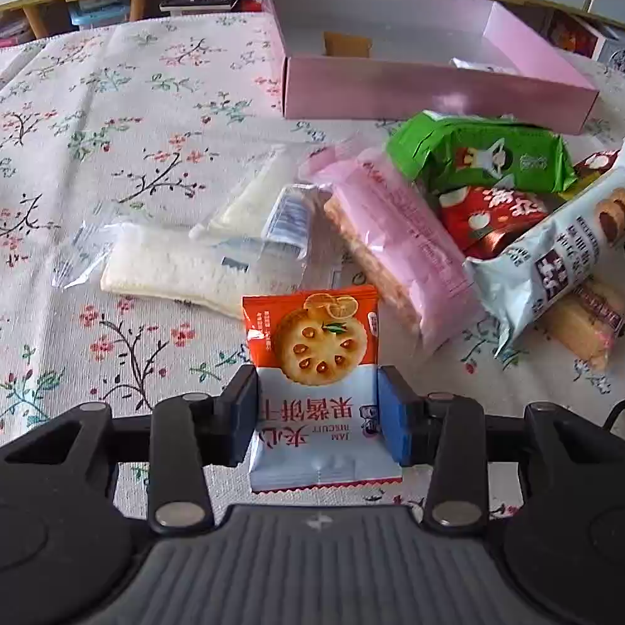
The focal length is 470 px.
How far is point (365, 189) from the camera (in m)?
0.190
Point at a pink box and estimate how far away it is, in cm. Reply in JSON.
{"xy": [435, 98], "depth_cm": 30.1}
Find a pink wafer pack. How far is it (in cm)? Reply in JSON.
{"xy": [397, 250], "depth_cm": 18.4}
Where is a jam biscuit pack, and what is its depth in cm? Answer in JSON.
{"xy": [314, 376], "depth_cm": 14.8}
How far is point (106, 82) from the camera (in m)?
0.316
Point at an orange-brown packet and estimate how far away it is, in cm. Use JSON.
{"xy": [348, 45], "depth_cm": 35.4}
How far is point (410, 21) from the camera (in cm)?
43.6
